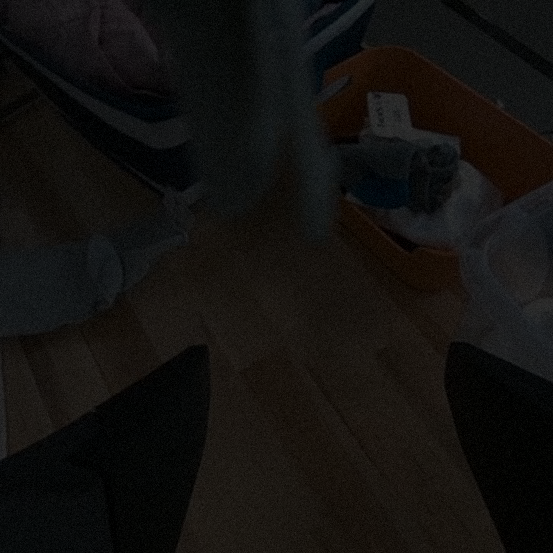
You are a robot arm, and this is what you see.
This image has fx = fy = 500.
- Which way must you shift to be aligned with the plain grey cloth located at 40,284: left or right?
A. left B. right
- A
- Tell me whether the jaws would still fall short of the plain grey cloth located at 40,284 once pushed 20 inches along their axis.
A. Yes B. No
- B
